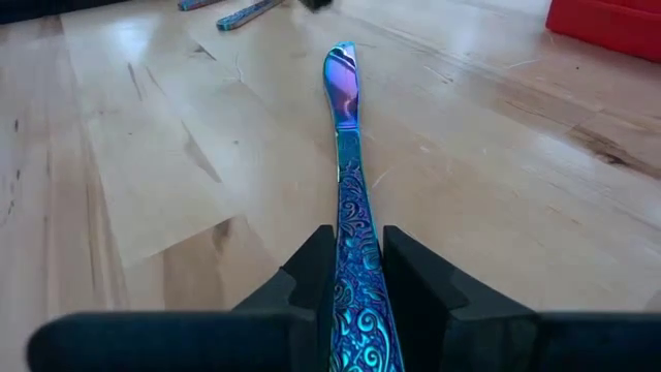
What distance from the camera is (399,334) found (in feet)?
0.270

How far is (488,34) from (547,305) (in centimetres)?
19.7

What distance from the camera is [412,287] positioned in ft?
0.248

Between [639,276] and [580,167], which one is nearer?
[639,276]

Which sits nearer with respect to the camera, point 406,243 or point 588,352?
point 588,352

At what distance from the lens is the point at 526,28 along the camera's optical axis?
9.17 inches

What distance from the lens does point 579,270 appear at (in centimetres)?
9.9

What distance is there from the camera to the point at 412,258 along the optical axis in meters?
0.082

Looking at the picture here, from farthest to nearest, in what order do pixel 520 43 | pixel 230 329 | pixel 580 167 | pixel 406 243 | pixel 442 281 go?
pixel 520 43
pixel 580 167
pixel 406 243
pixel 442 281
pixel 230 329

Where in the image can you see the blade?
(343, 76)

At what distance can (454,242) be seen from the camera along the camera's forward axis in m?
0.109

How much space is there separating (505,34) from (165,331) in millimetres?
262

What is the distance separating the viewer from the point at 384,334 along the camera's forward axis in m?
0.081

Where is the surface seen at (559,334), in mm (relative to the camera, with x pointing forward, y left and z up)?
(35, -24, -16)

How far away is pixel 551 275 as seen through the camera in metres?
0.099

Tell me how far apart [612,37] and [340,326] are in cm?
24.1

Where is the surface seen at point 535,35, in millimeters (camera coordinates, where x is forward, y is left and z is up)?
(223, -138, 99)
